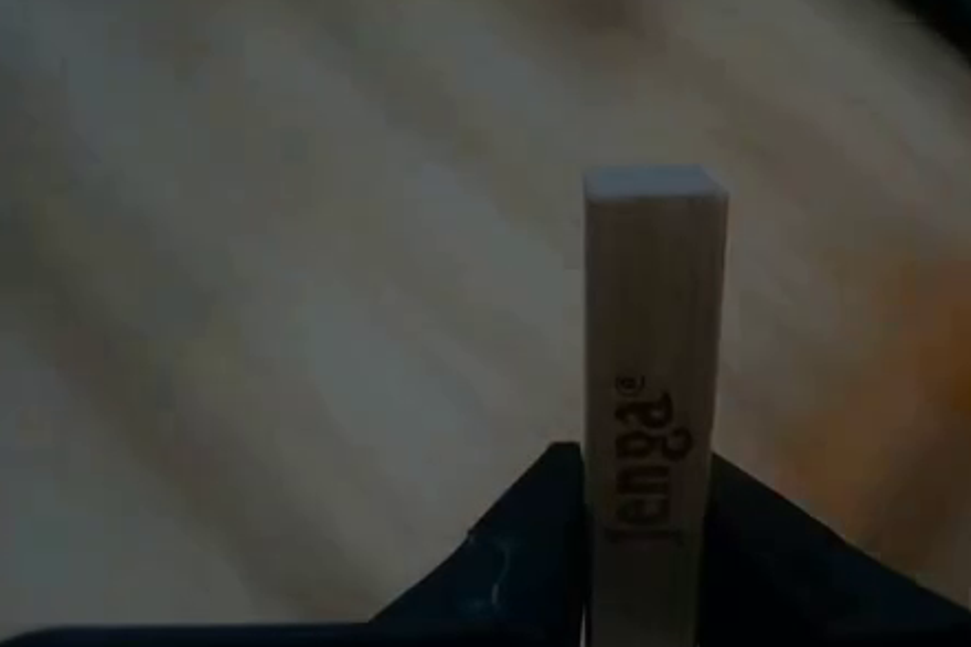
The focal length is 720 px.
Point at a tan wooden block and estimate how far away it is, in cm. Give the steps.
Pixel: (652, 396)
Edge pixels: (583, 456), (711, 457)
Apparent span = √((711 − 583)² + (457 − 456)²) = 128 px
Physical span ≈ 1.4 cm
Depth = focal length × physical span / apparent span = 720 × 1.4 / 128 = 7.9 cm
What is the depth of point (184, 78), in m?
0.244
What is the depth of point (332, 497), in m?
0.230
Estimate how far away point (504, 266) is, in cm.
23.1
